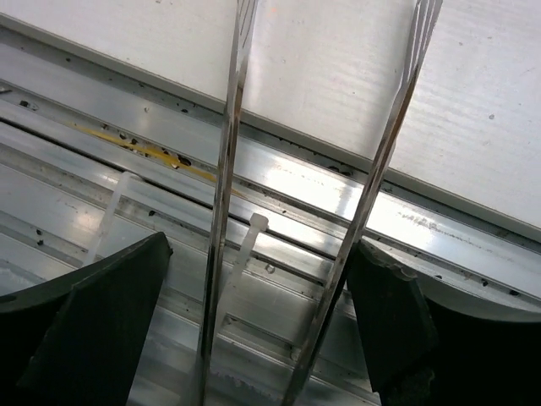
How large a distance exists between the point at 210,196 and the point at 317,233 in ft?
0.175

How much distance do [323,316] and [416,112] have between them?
0.103 metres

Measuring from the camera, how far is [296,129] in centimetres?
15.5

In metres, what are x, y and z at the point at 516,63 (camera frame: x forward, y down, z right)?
(0.154, -0.068, 0.116)

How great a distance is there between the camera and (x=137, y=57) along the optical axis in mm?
164

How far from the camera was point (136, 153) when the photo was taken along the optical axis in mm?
164

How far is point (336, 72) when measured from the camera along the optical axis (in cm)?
15.8

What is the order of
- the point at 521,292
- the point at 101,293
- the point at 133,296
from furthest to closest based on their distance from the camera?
1. the point at 521,292
2. the point at 133,296
3. the point at 101,293

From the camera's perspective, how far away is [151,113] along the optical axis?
0.164 m

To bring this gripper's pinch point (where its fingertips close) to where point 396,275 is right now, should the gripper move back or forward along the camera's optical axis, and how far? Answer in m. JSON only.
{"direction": "back", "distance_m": 0.051}

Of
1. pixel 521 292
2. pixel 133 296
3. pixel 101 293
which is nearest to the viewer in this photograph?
pixel 101 293

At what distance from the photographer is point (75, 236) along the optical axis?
0.157m

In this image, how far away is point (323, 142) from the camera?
154mm

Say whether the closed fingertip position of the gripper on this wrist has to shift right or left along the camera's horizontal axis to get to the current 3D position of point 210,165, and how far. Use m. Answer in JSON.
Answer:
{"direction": "left", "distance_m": 0.023}

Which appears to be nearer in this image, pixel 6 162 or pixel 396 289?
pixel 396 289

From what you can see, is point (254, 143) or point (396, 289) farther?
point (254, 143)

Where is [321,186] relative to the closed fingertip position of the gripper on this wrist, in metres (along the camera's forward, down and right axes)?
(0.006, -0.027, 0.030)

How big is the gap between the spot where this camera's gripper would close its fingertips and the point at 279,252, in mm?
11

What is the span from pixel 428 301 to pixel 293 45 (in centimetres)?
13.3

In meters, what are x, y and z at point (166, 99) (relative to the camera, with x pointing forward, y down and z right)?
(0.165, -0.054, -0.052)

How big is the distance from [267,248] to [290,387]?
61mm

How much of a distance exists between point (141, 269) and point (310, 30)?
0.135m

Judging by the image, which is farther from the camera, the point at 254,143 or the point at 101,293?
the point at 254,143

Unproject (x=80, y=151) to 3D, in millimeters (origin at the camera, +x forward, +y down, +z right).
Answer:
(167, -29, -97)

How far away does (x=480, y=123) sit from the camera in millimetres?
151

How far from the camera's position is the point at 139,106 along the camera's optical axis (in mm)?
165
